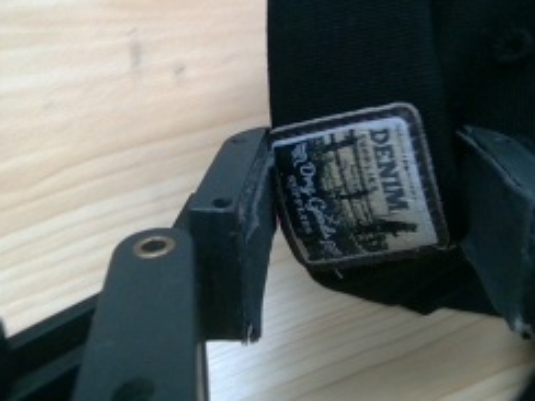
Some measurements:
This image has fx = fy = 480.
Operator: will need to grip the white care label at pixel (360, 215), how wide is it
Answer in mm. Just the number.
Robot: 31
